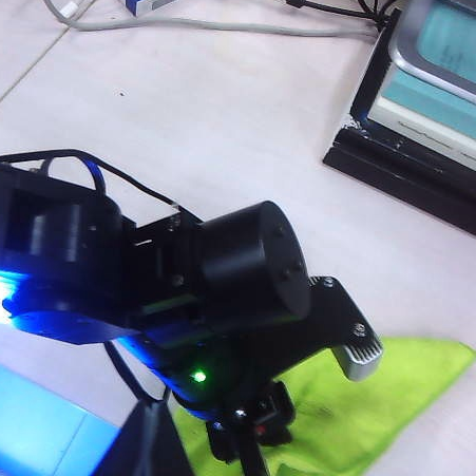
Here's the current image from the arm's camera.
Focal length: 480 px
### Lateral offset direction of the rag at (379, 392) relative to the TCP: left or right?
Right for the rag at (379, 392).

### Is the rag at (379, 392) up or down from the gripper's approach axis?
Move the gripper down.

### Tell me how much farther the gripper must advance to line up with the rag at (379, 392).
Estimated 0.205 meters.

